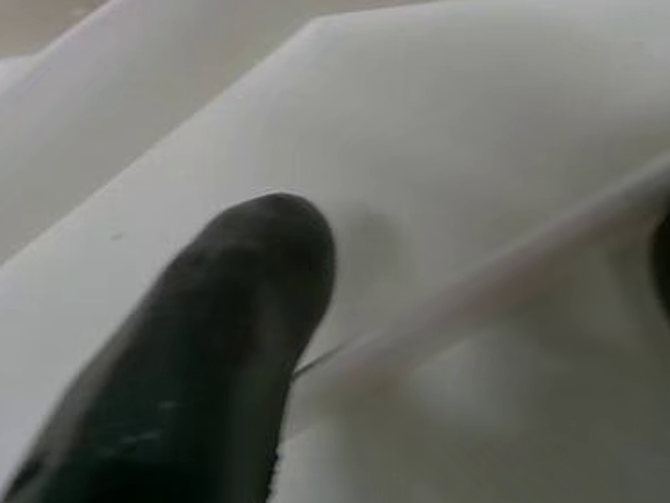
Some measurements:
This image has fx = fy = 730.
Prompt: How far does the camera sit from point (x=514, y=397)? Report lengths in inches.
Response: Estimated at 4.1 in.

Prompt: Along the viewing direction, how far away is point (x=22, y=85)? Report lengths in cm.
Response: About 13.6 cm.

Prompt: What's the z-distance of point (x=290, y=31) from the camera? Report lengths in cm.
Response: 14.0 cm or so.

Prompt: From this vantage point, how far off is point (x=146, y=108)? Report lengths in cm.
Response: 14.4 cm from the camera.

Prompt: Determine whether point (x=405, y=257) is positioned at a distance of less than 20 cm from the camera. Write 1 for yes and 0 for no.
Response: 1

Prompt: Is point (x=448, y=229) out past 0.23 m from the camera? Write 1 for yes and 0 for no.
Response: 0

